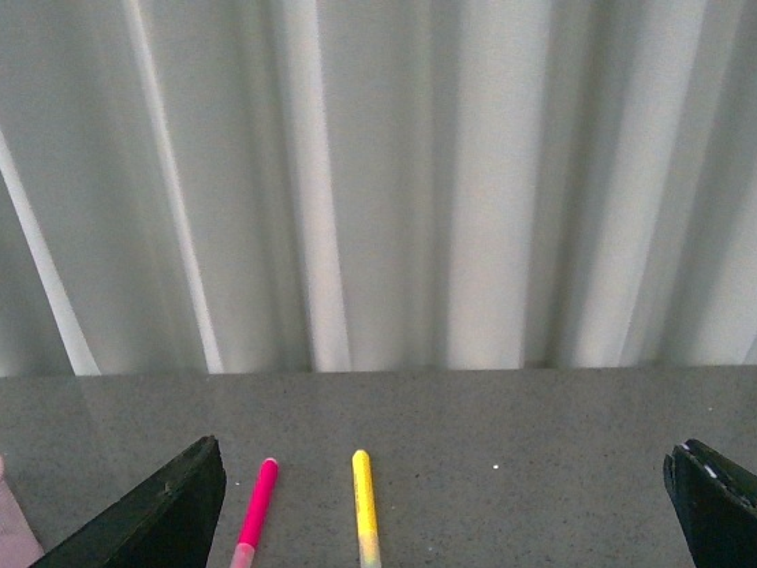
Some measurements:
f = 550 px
<question>Up or down in my own frame, to aim at the pink pen at column 250, row 533?</question>
<answer>The gripper should go down.</answer>
<question>Determine the axial distance between the fingertips and the pink pen at column 250, row 533.</question>
<answer>The pink pen at column 250, row 533 is 219 mm ahead.</answer>
<question>Is the pink pen at column 250, row 533 on the gripper's right or left side?</question>
<answer>That's left.</answer>
